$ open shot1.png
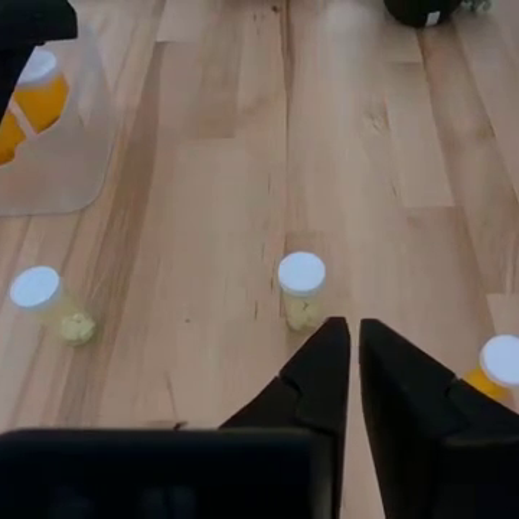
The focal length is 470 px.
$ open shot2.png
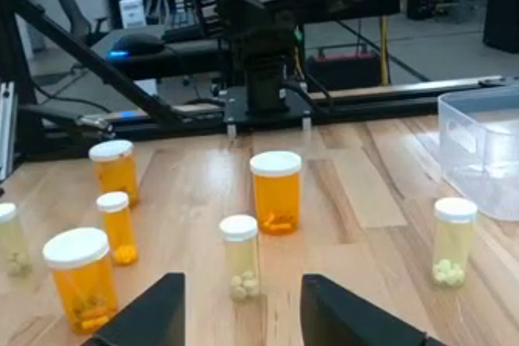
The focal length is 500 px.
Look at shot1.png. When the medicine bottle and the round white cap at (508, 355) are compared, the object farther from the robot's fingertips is the medicine bottle.
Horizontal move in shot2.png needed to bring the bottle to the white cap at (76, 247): left.
